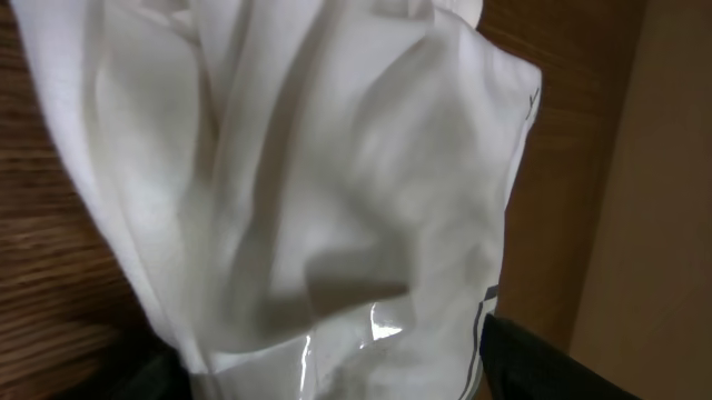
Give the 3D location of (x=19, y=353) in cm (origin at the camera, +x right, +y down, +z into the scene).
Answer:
(-6.7, 3.1, 7.2)

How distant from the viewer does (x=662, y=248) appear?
1.148ft

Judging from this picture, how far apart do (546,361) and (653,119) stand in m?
0.391

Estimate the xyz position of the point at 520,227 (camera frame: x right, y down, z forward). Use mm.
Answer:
(111, 19, 239)

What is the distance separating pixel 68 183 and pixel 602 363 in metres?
0.507

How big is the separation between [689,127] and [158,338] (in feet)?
1.446

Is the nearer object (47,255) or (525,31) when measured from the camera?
(47,255)

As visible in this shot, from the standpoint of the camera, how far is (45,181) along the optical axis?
0.069 m

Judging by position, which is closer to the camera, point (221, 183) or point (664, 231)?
point (221, 183)

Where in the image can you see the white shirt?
[312,167]

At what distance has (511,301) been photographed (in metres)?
0.255

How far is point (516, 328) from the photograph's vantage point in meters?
0.081

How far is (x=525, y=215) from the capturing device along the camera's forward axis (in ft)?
0.788

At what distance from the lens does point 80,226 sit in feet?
0.245

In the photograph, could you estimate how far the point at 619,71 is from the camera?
1.059 ft

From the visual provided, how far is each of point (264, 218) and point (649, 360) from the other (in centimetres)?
46.3

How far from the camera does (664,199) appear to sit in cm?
34.4

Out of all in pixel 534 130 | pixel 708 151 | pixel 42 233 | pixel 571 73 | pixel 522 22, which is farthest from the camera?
pixel 708 151
